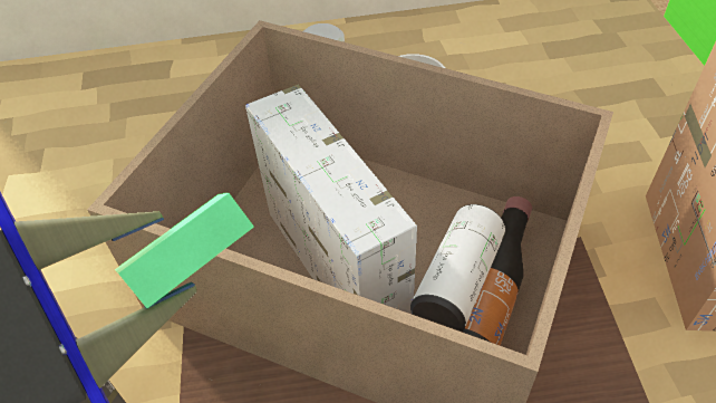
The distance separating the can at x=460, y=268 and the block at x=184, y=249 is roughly 12.7 in.
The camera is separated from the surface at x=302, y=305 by 21.7 in.
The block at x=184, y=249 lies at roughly 12.9 in from the camera.
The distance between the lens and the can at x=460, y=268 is 23.4 in.
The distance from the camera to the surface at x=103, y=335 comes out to 12.5 in.
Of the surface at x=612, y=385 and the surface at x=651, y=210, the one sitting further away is the surface at x=651, y=210.
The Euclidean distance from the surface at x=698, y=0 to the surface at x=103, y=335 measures 67.6 in.
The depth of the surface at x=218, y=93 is 27.9 in.
